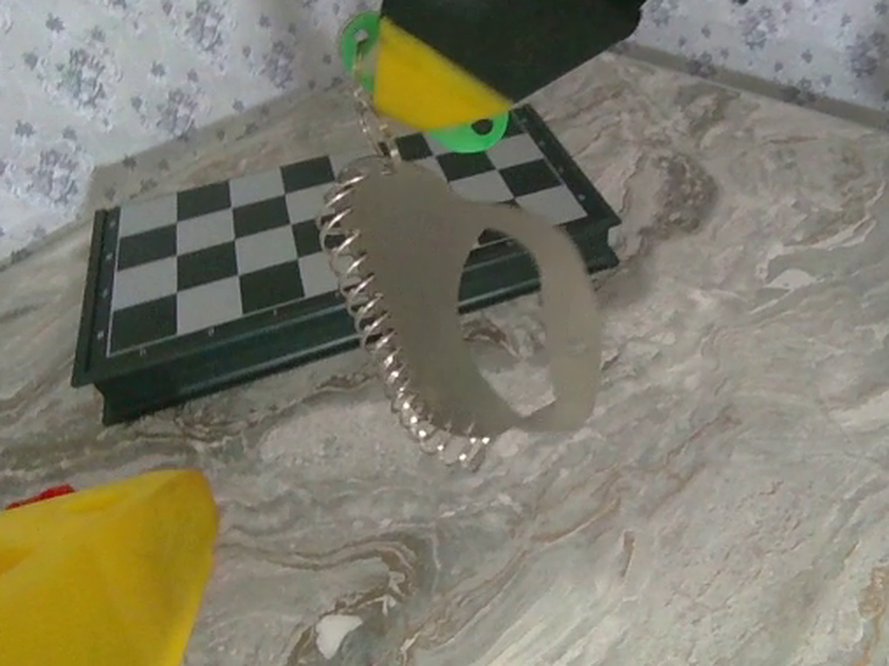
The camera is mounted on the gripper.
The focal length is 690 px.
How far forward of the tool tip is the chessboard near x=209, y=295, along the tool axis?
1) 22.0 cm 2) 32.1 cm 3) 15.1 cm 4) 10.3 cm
2) 32.1 cm
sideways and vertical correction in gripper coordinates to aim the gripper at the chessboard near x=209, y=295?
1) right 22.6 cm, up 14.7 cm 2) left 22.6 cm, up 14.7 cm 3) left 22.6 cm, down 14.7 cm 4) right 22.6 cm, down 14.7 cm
3) left 22.6 cm, down 14.7 cm
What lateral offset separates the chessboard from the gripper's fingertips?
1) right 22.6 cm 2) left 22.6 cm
2) left 22.6 cm
